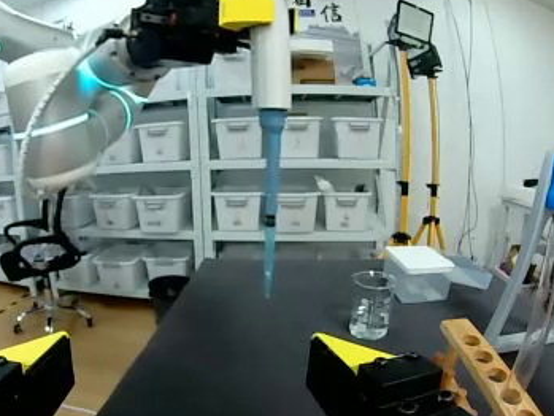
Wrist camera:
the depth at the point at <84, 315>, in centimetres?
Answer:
It's 171.5 cm away.
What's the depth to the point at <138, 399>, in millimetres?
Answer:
I'd estimate 296 mm.
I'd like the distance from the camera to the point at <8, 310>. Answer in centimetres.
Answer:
170.6 cm from the camera.
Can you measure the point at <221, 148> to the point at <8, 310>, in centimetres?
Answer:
That's roughly 186.9 cm.
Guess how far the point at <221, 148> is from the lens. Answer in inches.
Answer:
I'd estimate 73.5 in.
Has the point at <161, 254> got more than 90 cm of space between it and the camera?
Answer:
yes
